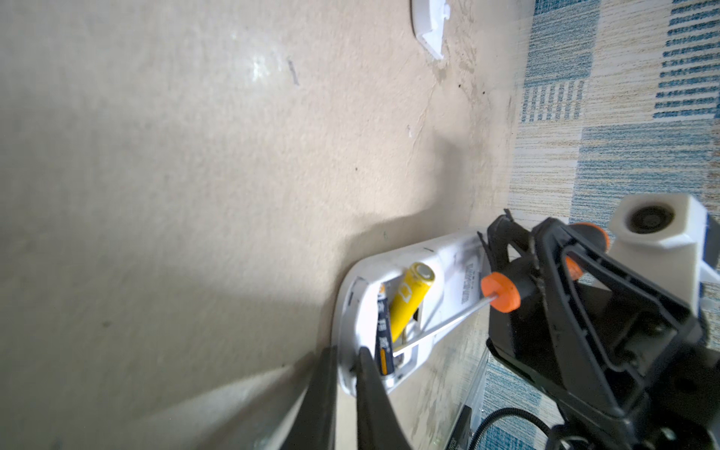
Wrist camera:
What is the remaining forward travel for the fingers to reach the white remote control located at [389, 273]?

0.8 in

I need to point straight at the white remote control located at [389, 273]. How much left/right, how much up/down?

right 0.7 in, up 0.9 in

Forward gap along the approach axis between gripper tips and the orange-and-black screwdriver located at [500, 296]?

1.4 in

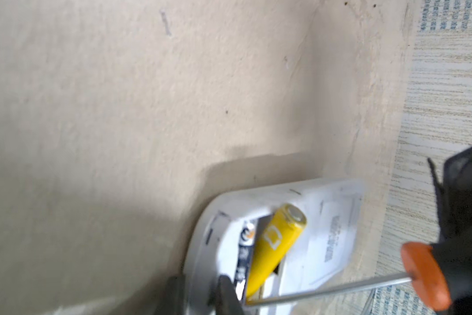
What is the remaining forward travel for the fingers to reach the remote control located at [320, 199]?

1.6 in

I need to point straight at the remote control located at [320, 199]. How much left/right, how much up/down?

right 2.2 in, up 0.0 in

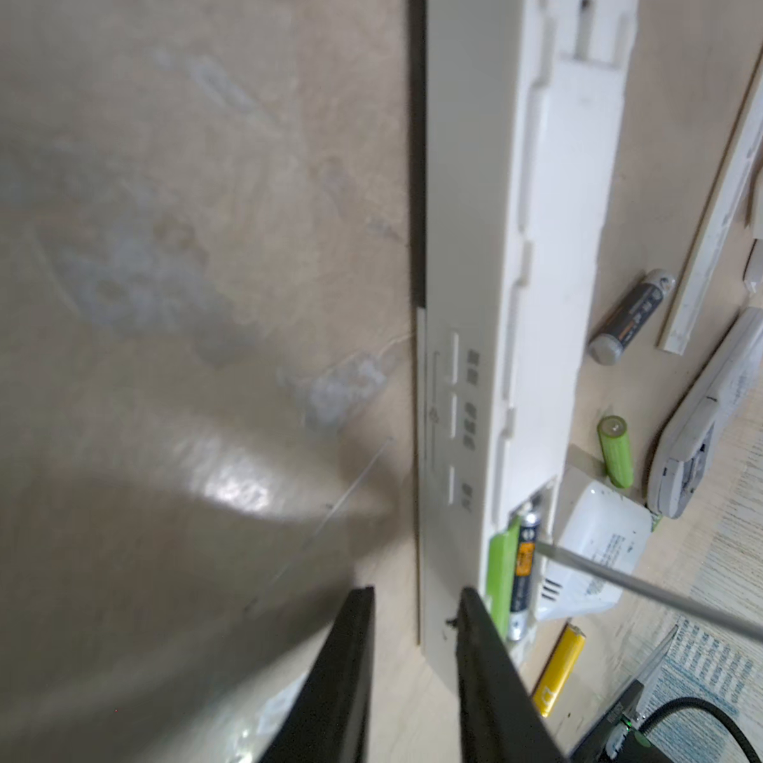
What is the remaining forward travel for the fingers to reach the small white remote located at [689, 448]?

4.6 in

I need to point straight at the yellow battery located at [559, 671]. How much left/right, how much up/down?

right 3.0 in, down 5.5 in

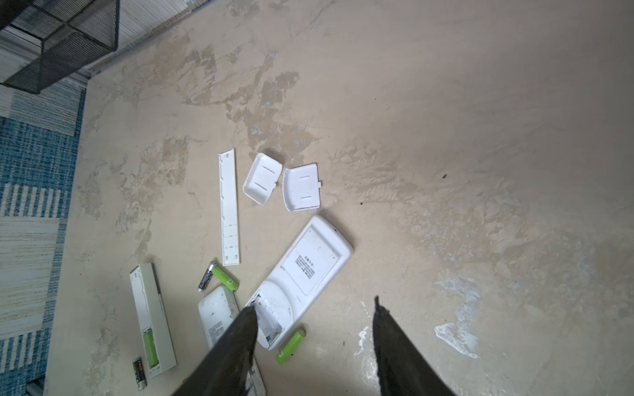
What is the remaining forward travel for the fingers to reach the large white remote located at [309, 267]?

4.5 in

